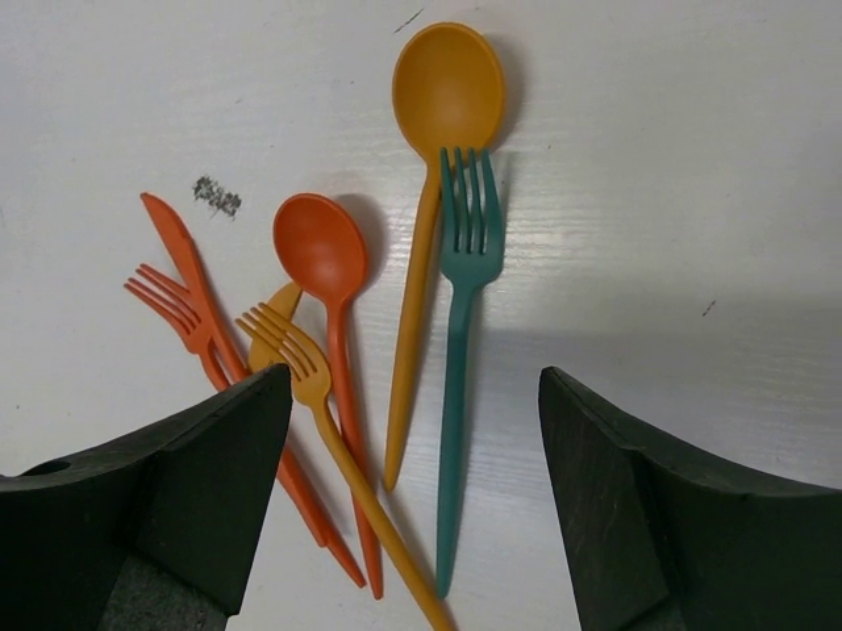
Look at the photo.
Counting objects from the left edge of the photo, would the red-orange spoon near column 320, row 246 be counted before the teal fork near column 471, row 224?
Yes.
To make space for a caption beside the red-orange spoon near column 320, row 246, away from the yellow spoon near column 449, row 88, should the image be padded on the left or right edge?
Left.
